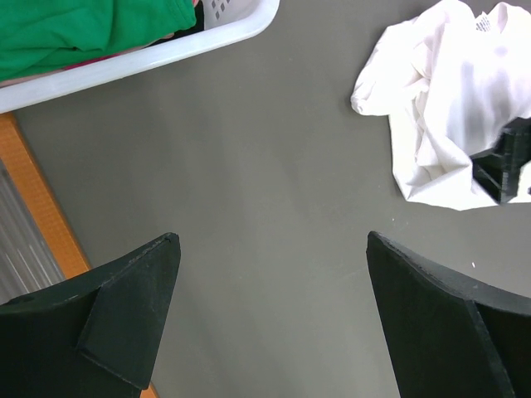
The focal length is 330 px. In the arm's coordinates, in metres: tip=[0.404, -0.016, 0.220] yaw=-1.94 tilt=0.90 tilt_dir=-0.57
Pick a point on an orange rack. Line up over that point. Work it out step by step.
Orange rack: at (42, 199)
Where the gripper would land: (227, 218)
Offset right in the image: about -0.168 m
Offset up in the image: about 0.021 m
Image right, in the arm's axes = (cos(yaw), sin(yaw)) = (cos(-1.94), sin(-1.94)) = (-0.361, -0.933)
Image up, in the arm's axes = (-sin(yaw), cos(yaw)) = (0.933, -0.361)
Move = offset right * image right + offset up * image up = -0.168 * (-0.361, -0.933) + 0.021 * (0.933, -0.361) = (0.080, 0.149) m
Goal = tip + move = (0.404, -0.016) + (0.080, 0.149) = (0.484, 0.133) m
Distance to move = sqrt(0.080^2 + 0.149^2) = 0.169 m
Lined up to begin with (within 0.02 m)? 0.169 >= 0.02, so no
